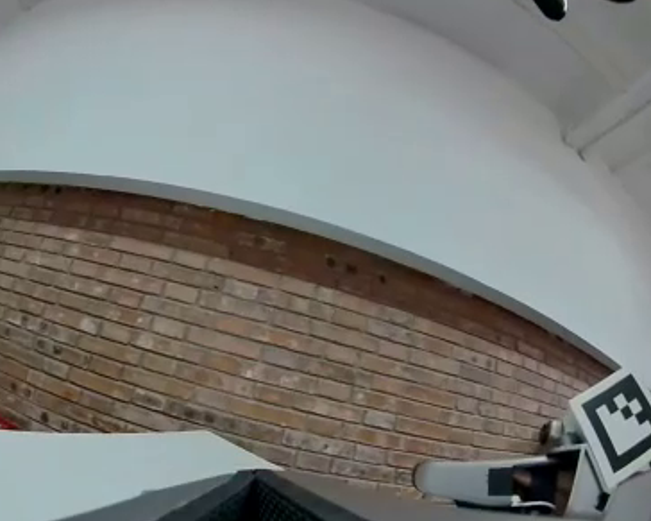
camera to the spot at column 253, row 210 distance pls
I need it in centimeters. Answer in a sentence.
The camera is separated from the spot at column 253, row 210 by 81.5 centimeters.
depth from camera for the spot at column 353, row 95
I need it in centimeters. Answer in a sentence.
The camera is separated from the spot at column 353, row 95 by 105.3 centimeters.
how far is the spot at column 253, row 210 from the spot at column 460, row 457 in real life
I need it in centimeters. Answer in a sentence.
Measured in 3D, the distance from the spot at column 460, row 457 to the spot at column 253, row 210 is 113.1 centimeters.
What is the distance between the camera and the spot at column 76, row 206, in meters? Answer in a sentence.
In camera coordinates, the spot at column 76, row 206 has a depth of 0.747 meters.
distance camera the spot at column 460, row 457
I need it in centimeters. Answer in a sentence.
Measured from the camera, the spot at column 460, row 457 is 83.4 centimeters away.
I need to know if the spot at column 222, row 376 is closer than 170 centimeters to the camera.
Yes.
